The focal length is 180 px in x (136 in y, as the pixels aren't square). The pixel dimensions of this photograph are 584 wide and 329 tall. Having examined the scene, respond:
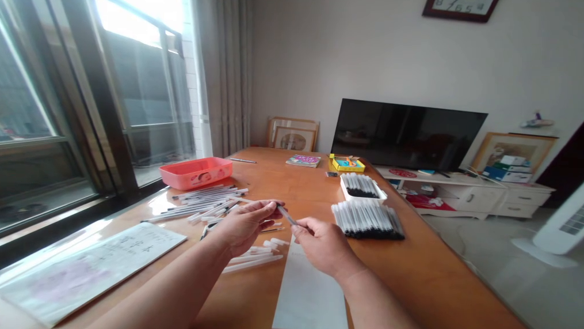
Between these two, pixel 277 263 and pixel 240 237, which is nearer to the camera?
pixel 240 237

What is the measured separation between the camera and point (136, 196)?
1.069m

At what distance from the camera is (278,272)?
1.118ft

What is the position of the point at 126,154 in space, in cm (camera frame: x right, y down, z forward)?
(-73.8, -6.2, 91.9)

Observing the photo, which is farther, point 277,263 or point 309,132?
point 309,132

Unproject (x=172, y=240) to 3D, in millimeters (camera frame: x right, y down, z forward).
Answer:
(-245, 207, 420)

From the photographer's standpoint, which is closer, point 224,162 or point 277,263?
point 277,263

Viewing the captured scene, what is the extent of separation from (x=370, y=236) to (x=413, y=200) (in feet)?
6.229

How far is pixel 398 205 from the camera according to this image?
596 mm

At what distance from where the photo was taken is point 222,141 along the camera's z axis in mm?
1317

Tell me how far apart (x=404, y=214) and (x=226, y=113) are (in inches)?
48.44

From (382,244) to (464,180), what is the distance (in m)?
2.015

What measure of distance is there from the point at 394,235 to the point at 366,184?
0.811 feet

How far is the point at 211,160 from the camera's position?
81.4 cm

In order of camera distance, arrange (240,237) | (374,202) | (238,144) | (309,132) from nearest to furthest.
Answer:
(240,237)
(374,202)
(238,144)
(309,132)

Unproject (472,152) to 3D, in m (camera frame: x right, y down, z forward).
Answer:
(1.960, -0.169, 1.787)

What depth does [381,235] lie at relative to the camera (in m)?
0.419

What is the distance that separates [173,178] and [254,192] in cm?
24.8

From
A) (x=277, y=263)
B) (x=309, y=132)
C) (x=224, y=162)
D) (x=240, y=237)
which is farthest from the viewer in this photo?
(x=309, y=132)

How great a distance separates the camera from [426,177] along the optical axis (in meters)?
1.639

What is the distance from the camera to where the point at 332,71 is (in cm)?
194.4

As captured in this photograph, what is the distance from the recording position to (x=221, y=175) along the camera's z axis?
71.6cm

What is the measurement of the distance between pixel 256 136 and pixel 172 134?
644mm
